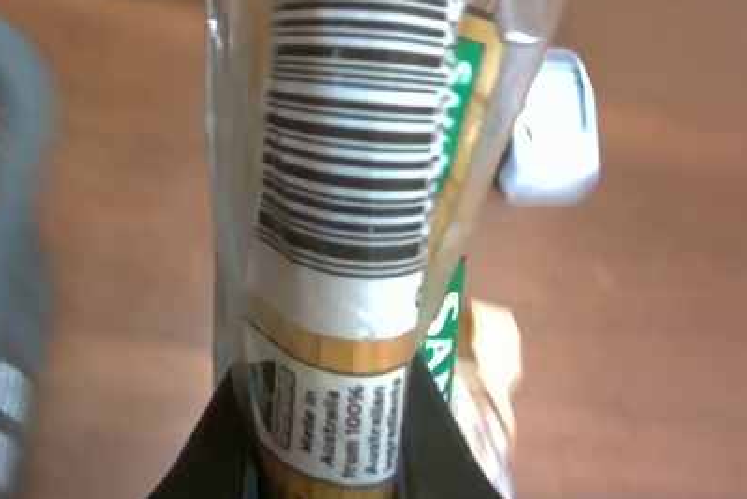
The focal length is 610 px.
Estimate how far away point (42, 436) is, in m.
0.46
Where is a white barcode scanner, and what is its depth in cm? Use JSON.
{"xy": [551, 161], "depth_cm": 59.5}
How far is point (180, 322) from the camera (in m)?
0.52
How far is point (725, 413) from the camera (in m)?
0.57
